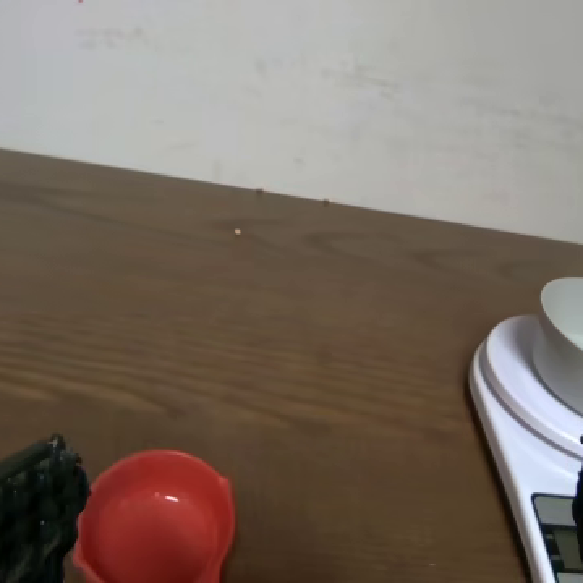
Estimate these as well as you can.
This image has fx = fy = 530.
the scale located at (535, 428) sideways correction (m; use signs: + is right): 0.119
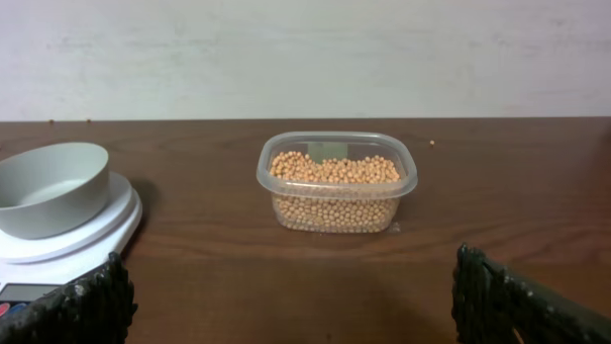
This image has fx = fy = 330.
the scale located at (17, 268) sideways correction (m; count right as positive): -0.244
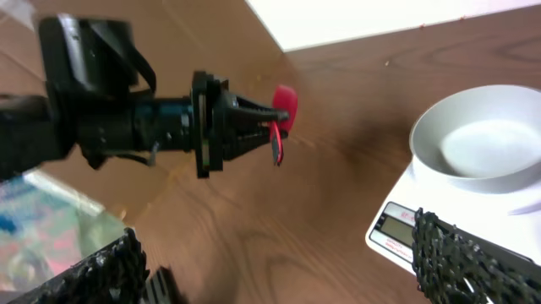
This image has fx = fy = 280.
the scale located at (504, 225) sideways correction (m; count right as positive): 0.221
